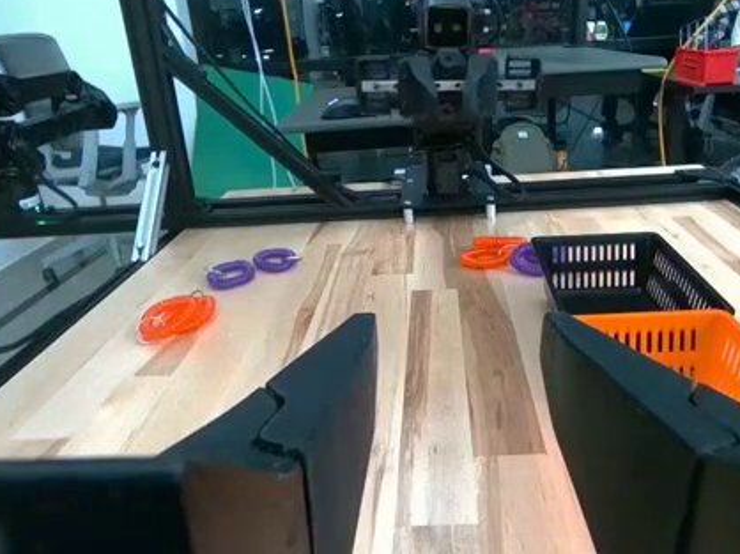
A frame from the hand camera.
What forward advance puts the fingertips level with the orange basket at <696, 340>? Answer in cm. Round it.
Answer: about 22 centimetres
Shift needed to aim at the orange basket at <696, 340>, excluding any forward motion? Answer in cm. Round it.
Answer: right by 17 centimetres / down by 13 centimetres
